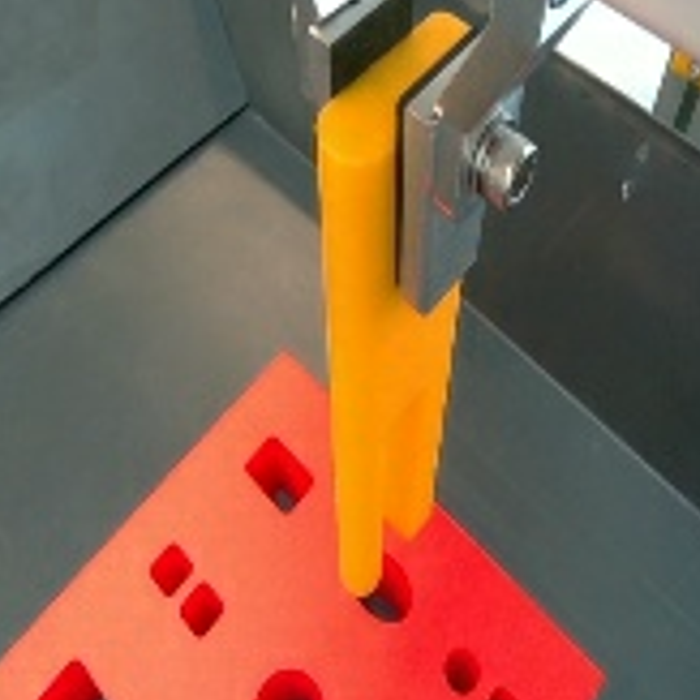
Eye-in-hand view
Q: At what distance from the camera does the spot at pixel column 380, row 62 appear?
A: 13.5 centimeters from the camera.
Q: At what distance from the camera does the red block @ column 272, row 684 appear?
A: 33.8 centimeters from the camera.
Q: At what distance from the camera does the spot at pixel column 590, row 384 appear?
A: 45.5 centimeters from the camera.
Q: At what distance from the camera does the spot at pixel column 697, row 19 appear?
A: 6.6 centimeters from the camera.
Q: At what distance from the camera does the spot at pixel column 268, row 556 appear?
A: 35.8 centimeters from the camera.
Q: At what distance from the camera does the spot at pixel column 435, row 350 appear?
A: 18.0 centimeters from the camera.
